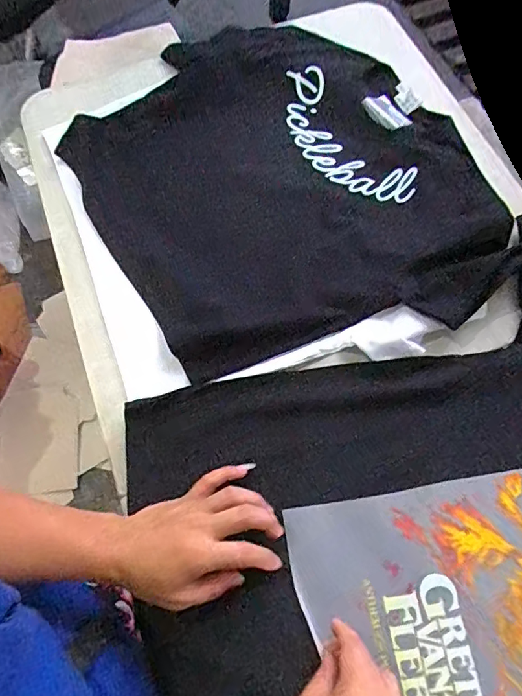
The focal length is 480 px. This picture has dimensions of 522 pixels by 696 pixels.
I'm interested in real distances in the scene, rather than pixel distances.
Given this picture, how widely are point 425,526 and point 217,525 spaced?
0.21m

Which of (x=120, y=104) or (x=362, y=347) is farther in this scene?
(x=120, y=104)

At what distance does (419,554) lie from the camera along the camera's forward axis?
470 millimetres

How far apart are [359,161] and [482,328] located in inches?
11.08

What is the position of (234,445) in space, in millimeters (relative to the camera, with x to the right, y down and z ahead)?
(-29, 104, 517)

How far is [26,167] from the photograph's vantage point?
1465mm

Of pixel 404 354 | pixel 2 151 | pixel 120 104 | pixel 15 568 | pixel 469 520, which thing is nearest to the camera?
pixel 15 568

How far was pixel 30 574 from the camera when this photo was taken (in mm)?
375

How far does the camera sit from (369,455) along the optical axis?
514 mm

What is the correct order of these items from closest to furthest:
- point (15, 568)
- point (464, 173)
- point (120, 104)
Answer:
point (15, 568) < point (464, 173) < point (120, 104)

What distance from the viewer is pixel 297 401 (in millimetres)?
532

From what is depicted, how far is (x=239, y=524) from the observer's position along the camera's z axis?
43.4 cm

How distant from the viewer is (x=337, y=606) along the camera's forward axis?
0.46 m

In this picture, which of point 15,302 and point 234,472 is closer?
point 234,472

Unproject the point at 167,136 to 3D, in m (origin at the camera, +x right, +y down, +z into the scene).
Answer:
(-0.135, -0.305, 0.685)

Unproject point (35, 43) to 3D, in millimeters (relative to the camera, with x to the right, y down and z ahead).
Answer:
(-627, -847, 1318)

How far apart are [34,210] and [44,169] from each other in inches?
39.44

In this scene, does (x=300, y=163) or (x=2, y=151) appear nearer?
(x=300, y=163)

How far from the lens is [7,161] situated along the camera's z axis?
4.895 ft

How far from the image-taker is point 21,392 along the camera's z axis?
1.37 m

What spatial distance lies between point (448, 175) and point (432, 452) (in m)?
0.35

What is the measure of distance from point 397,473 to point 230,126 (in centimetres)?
52.3

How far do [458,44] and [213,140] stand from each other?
180.1 centimetres
